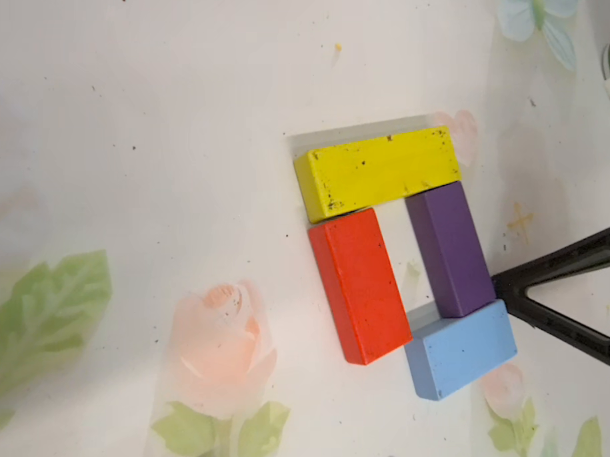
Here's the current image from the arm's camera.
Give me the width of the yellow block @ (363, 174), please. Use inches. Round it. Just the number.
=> 1
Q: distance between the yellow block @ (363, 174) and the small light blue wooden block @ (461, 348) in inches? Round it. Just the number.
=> 4
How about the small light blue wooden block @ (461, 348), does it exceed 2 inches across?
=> No.
